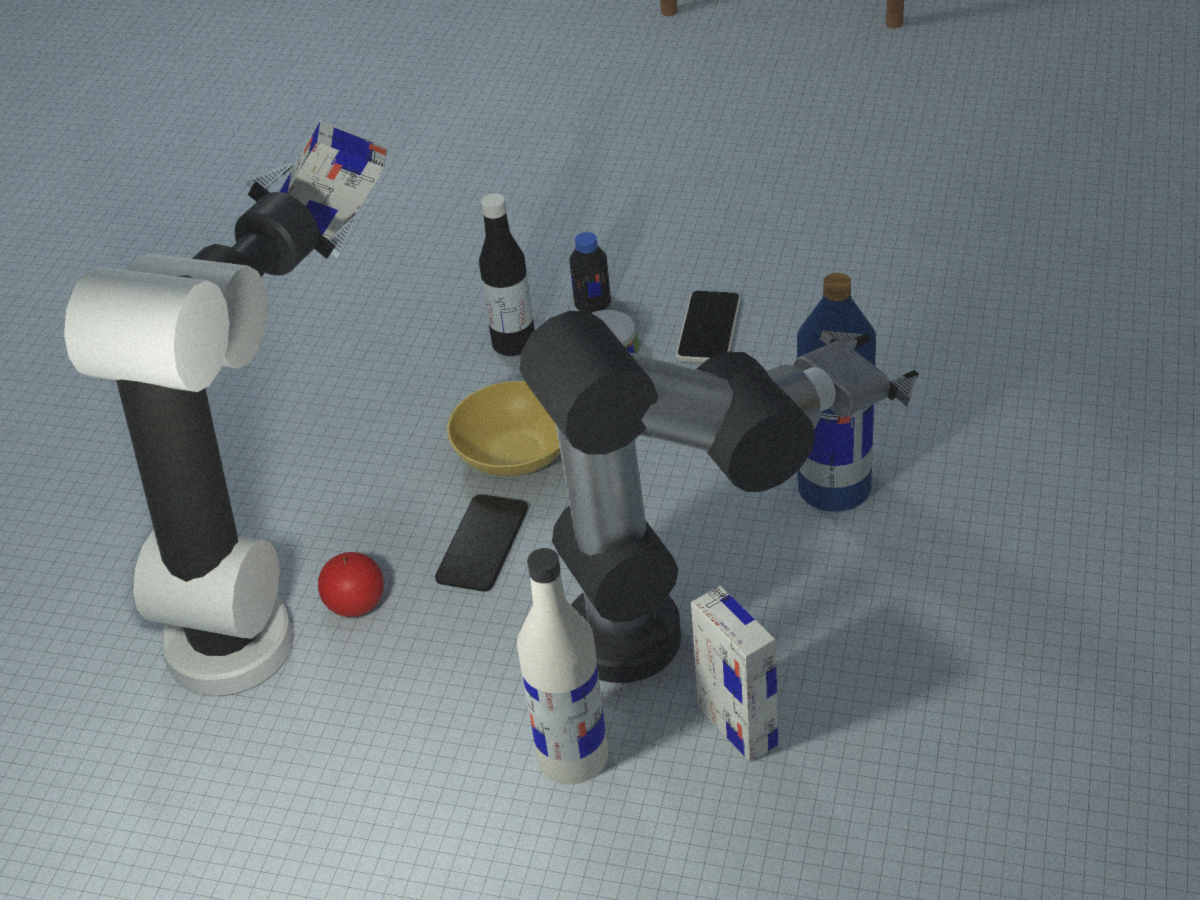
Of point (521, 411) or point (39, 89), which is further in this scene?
point (39, 89)

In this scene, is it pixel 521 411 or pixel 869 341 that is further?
pixel 521 411

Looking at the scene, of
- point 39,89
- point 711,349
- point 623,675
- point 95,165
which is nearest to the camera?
point 623,675

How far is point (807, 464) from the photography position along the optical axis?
2.056 meters

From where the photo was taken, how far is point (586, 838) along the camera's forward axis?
1.778m

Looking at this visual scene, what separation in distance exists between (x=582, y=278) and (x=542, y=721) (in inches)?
30.70

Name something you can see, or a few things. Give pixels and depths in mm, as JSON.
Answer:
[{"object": "bottle", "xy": [561, 679], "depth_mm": 1713}]

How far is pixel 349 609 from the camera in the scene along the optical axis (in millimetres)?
1990

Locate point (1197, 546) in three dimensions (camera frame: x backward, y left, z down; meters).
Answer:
(-1.999, -0.680, 0.110)

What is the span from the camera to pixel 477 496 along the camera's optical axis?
7.031 feet

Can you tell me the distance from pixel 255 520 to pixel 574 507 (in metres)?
0.540

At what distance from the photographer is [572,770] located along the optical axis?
1813 mm

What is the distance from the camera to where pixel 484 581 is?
2.039 meters

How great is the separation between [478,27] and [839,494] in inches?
51.28

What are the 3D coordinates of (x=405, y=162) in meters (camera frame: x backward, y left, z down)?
(-2.709, 0.300, -0.443)

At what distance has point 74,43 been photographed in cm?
306.8

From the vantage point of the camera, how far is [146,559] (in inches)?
74.52

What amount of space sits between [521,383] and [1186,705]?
886mm
